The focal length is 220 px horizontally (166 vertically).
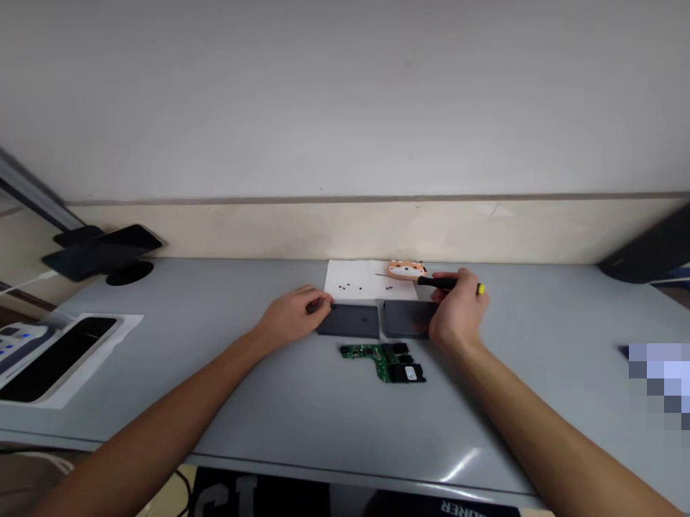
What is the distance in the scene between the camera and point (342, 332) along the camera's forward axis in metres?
0.35

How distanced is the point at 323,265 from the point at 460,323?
281 millimetres

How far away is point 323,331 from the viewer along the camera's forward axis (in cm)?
35.2

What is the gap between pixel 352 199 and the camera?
1.231 ft

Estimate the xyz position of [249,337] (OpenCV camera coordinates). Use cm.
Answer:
(-13.5, 14.6, 30.7)

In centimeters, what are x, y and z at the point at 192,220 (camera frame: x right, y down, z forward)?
(-29.5, -9.7, 40.8)

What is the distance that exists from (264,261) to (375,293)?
0.26 metres

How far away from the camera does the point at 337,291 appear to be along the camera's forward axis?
0.42m

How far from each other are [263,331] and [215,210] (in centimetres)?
29.1

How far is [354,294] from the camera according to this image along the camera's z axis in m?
0.41

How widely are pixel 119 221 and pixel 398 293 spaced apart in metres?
0.58

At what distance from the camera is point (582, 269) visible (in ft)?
1.59

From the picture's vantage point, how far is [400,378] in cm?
29.9

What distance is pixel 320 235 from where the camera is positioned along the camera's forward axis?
0.42m

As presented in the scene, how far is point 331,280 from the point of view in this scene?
1.453 ft

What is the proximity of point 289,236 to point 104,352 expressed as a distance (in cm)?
38.2

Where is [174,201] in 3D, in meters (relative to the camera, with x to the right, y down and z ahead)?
(-0.311, -0.137, 0.380)
